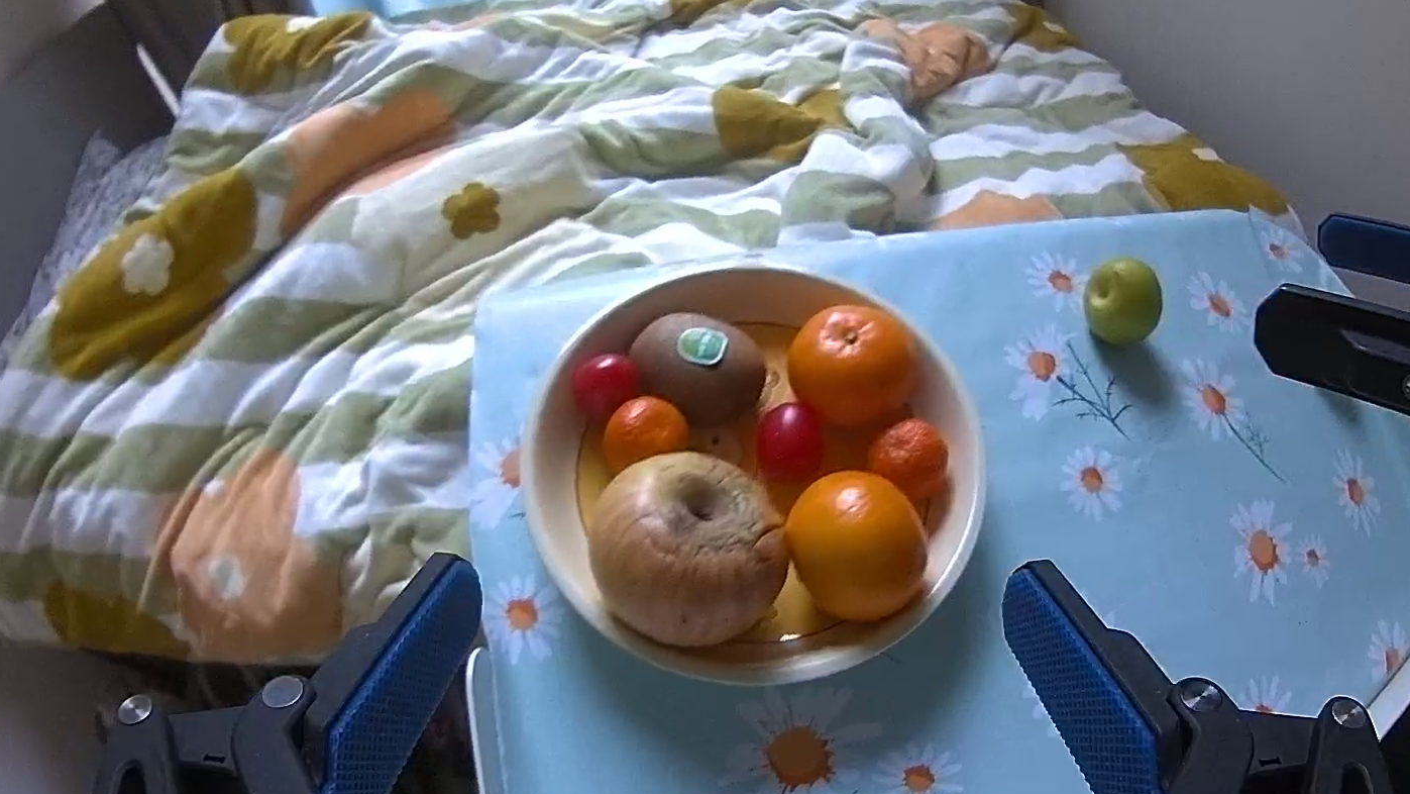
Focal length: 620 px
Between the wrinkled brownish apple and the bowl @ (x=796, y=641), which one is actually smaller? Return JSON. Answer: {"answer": "wrinkled brownish apple"}
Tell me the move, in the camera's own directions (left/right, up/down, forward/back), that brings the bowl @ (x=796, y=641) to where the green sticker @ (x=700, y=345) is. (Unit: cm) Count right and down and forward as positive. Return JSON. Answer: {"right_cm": -4.0, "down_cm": -11.9, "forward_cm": 4.4}
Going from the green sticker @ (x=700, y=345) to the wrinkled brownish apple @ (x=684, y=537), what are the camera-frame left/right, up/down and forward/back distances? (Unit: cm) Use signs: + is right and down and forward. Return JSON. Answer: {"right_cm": 0.0, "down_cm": 6.6, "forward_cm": -7.9}
